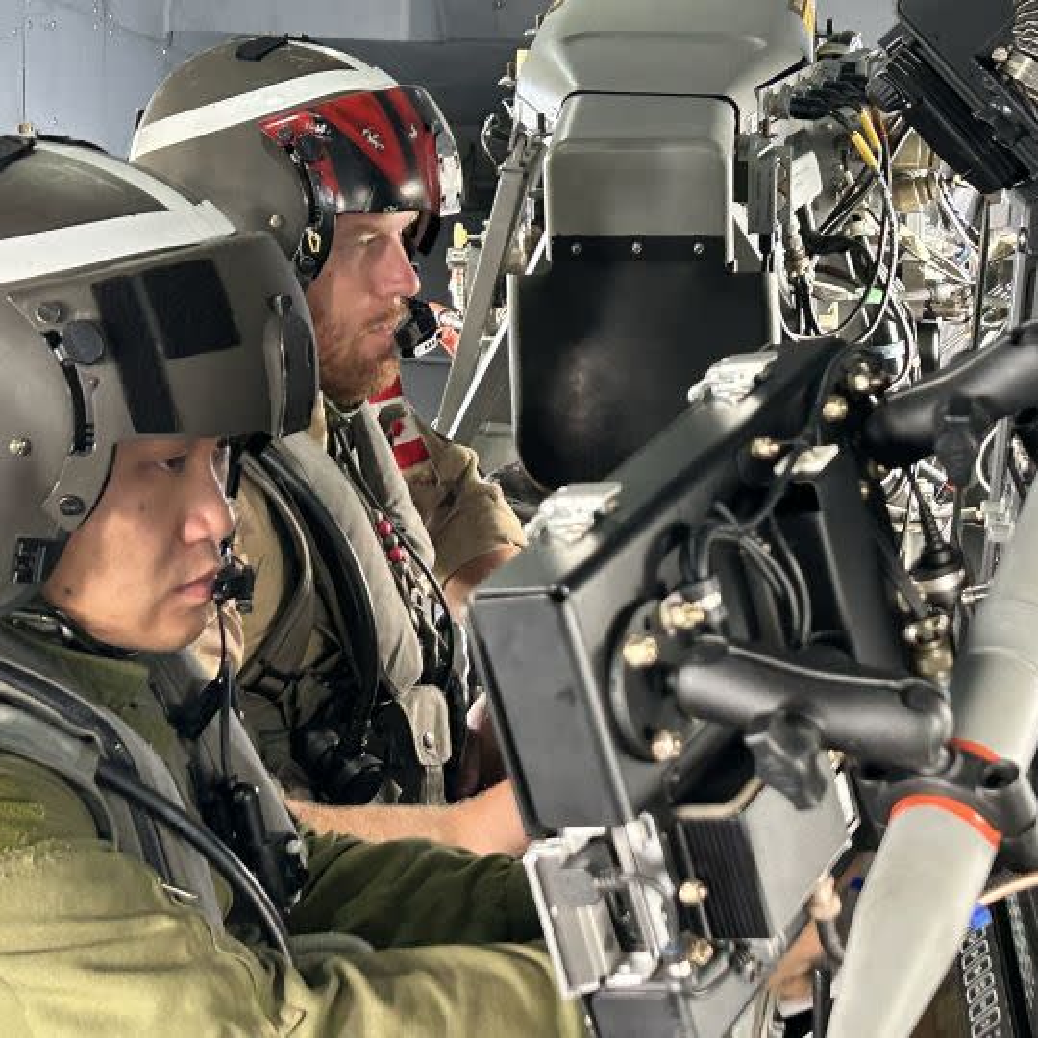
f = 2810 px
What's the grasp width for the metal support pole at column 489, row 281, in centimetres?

3 cm

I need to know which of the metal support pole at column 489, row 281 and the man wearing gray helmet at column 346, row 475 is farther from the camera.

The metal support pole

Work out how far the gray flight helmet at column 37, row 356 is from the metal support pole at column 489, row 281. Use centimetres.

183 cm

